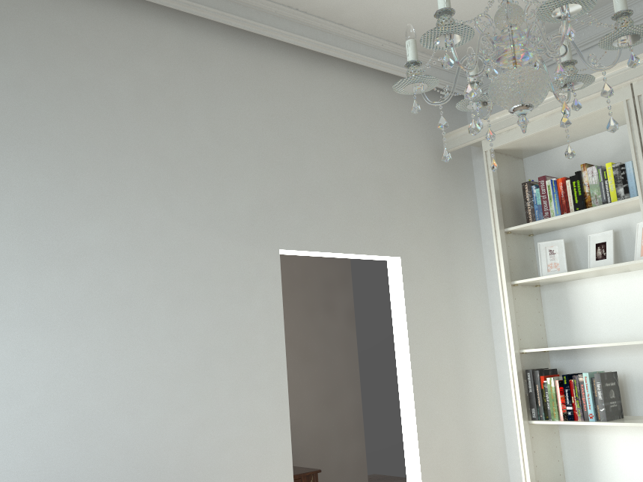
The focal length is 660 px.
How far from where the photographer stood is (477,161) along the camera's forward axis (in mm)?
4676

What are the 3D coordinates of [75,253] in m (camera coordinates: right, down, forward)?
(-1.05, 0.05, 2.84)

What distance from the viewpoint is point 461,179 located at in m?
4.59

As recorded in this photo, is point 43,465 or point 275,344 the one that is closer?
point 43,465

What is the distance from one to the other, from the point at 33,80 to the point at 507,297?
2797 mm

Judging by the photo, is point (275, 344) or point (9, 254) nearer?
point (9, 254)

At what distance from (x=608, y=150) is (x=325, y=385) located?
290 centimetres

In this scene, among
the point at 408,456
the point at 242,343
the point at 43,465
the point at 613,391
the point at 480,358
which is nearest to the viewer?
the point at 43,465

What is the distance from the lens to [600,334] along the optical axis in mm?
3897

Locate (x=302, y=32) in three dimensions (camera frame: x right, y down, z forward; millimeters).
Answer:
(-106, -1181, 3765)

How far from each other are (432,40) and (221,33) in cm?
226

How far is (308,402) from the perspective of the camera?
17.8 ft

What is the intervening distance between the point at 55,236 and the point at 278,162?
1283 millimetres

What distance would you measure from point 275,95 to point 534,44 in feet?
7.44

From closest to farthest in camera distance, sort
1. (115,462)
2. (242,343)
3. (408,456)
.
(115,462), (242,343), (408,456)

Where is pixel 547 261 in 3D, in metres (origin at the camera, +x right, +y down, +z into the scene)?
(1.36, 0.12, 3.99)

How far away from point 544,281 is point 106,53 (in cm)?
275

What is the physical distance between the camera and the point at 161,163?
3177 millimetres

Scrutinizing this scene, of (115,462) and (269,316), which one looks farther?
(269,316)

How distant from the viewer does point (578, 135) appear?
158 inches

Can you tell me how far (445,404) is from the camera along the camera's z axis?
13.3 feet

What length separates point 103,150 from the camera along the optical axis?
3008 mm

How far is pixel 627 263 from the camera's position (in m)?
3.46
